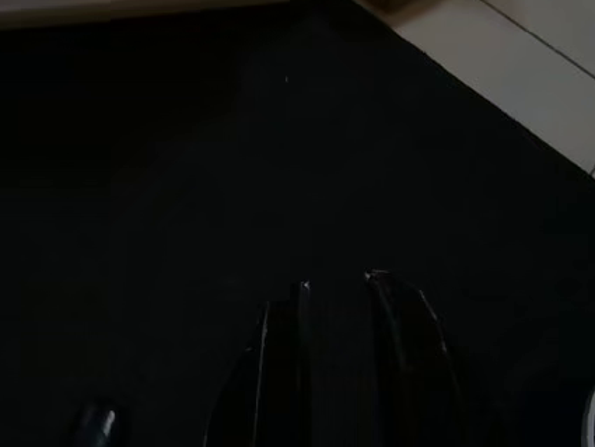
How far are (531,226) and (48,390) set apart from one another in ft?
2.020

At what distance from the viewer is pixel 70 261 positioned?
0.684 m

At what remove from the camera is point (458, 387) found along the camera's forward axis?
0.078 meters

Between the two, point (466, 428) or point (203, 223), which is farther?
point (203, 223)

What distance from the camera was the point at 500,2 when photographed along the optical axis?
0.766 metres

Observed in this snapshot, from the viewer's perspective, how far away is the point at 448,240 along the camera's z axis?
703 millimetres

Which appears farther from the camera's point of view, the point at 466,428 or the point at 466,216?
the point at 466,216

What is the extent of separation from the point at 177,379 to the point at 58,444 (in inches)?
5.92

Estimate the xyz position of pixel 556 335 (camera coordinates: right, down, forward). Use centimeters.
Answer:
(30.9, 13.3, 68.4)

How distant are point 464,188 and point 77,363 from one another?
517 millimetres

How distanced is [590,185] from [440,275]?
0.233 metres

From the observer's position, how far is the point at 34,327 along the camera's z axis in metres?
0.669

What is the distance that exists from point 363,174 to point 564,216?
0.261 metres

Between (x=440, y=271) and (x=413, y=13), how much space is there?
0.354 m

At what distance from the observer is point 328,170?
71.4cm

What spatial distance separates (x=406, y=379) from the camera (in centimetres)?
7.8

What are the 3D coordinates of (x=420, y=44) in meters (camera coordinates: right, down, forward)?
(0.167, -0.244, 0.752)

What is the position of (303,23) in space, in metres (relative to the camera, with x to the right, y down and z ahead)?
(0.007, -0.274, 0.749)

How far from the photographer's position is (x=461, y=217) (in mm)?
710

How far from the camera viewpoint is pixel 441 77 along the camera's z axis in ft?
2.441

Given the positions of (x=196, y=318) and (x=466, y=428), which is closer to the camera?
(x=466, y=428)
